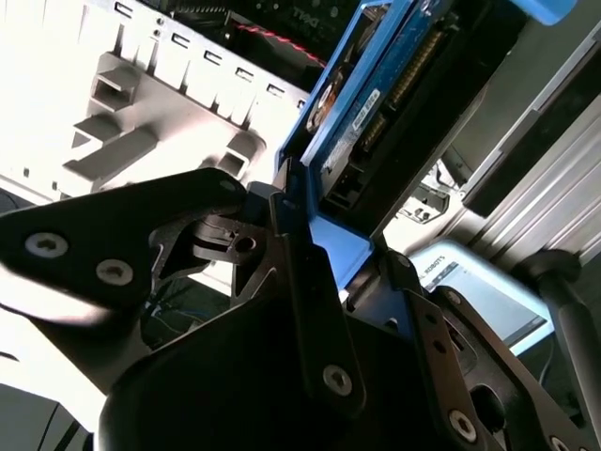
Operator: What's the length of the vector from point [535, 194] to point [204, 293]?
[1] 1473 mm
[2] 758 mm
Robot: [1] 1473 mm
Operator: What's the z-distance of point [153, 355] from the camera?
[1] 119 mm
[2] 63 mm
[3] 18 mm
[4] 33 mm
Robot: [2] 63 mm
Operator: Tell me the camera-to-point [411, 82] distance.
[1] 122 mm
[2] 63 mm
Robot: [1] 122 mm
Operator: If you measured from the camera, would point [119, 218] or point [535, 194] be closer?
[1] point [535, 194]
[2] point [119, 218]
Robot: [2] point [119, 218]
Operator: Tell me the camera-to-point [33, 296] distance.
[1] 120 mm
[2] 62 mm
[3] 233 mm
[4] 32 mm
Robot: [2] 62 mm
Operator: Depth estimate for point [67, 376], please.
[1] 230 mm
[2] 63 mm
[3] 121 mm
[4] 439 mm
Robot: [2] 63 mm
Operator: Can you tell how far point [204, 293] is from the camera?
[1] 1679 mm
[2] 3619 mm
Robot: [1] 1679 mm
